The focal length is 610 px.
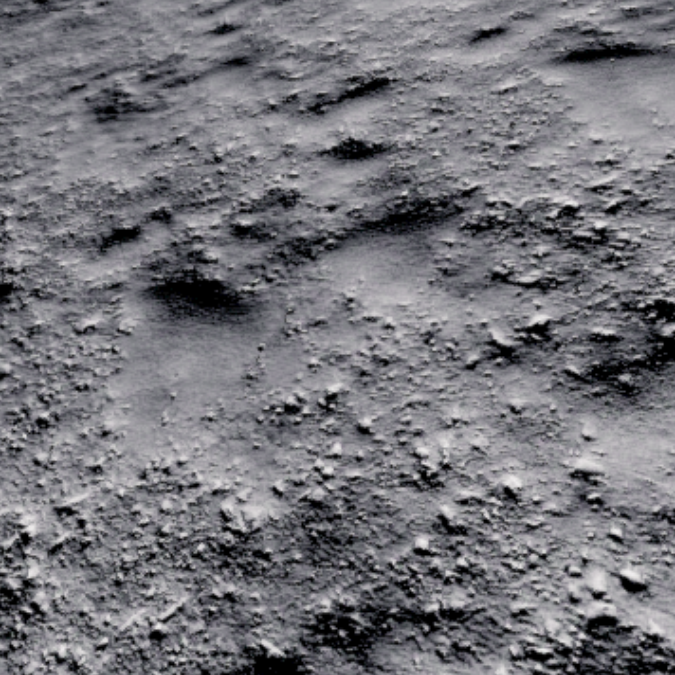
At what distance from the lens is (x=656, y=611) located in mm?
2565

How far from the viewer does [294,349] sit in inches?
162

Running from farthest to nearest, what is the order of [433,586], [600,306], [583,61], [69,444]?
[583,61]
[69,444]
[600,306]
[433,586]

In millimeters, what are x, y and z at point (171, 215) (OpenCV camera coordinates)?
(-1539, -1159, 5657)

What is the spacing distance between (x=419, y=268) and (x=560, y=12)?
139 inches

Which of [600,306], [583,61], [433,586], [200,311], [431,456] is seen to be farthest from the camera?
[583,61]

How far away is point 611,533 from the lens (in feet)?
9.18

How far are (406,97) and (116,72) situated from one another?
4839mm

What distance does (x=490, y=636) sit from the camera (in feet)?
8.93

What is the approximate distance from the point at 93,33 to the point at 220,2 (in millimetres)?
2396

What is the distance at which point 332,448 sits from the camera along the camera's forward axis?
3561mm

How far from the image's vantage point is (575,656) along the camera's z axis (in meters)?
2.57

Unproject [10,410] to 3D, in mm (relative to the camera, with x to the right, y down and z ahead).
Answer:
(-2448, 530, 4692)

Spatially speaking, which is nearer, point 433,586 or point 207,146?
point 433,586

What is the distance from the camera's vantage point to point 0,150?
7.89m

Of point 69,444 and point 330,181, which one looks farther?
point 330,181

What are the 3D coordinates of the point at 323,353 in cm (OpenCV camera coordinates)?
(-9, 9, 403)

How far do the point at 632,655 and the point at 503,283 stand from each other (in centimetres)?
215

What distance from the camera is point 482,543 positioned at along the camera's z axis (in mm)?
2964

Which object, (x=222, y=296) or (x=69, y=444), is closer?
(x=69, y=444)

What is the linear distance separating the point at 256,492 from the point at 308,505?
34 cm

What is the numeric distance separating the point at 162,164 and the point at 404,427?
4296mm

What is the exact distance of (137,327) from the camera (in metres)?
4.82
